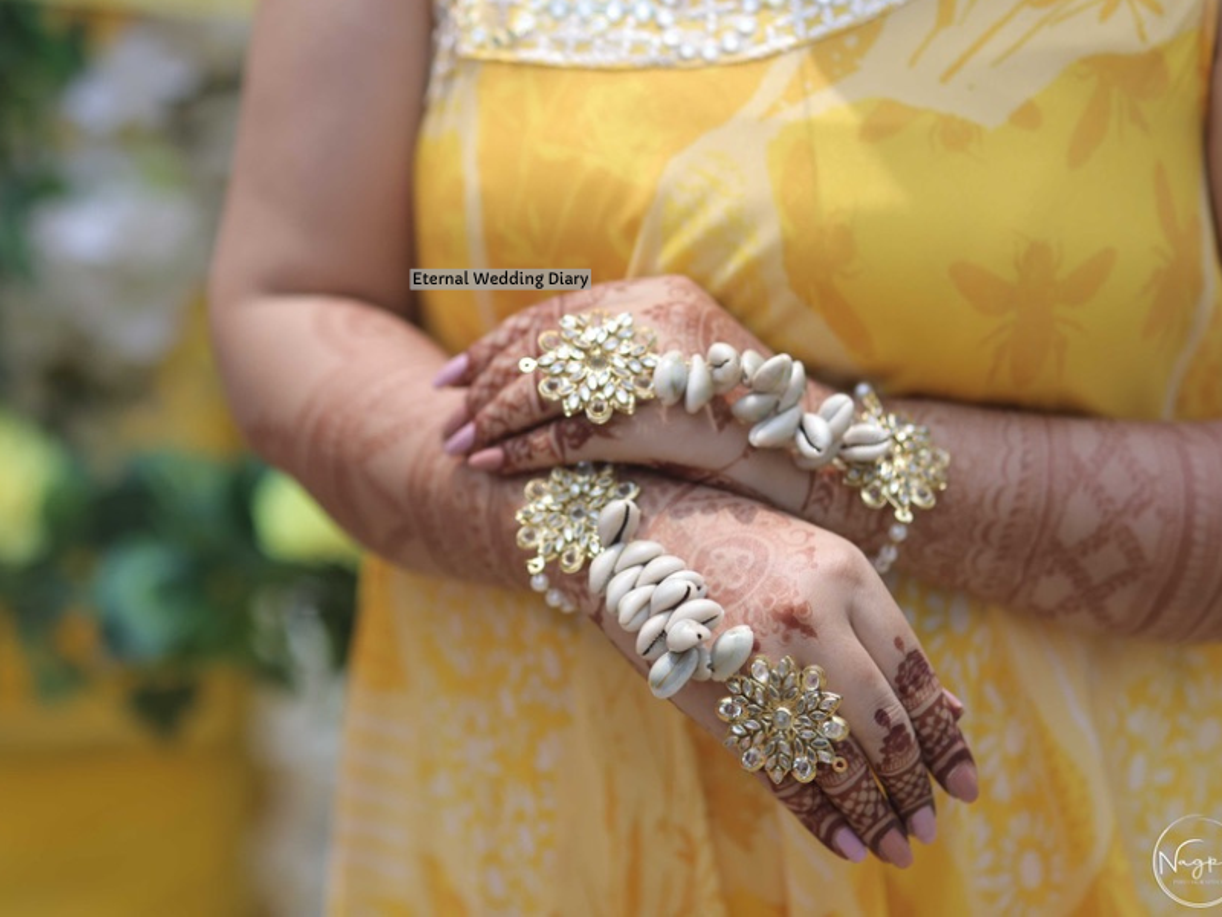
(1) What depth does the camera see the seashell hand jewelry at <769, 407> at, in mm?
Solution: Its depth is about 732 mm.
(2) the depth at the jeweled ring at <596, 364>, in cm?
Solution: Looks like 74.3 cm.
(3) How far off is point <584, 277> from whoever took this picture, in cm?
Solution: Somewhere near 80.3 cm.
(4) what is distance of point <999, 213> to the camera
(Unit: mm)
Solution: 754 mm.
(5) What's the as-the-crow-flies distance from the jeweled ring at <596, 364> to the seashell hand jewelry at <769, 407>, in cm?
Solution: About 6.6 cm.
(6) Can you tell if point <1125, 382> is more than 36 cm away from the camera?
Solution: yes
